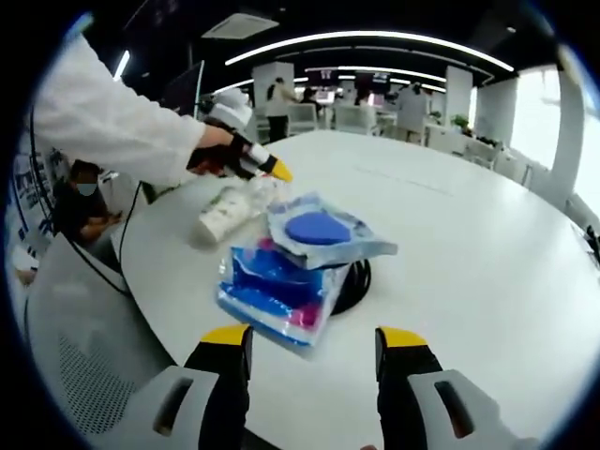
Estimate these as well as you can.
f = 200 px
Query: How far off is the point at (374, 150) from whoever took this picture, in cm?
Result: 70.7
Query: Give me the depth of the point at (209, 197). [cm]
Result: 42.4
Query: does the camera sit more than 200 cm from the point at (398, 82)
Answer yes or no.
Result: Yes.
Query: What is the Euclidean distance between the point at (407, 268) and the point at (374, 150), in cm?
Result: 61.4
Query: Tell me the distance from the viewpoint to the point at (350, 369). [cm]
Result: 14.8
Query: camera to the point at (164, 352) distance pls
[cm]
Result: 14.6
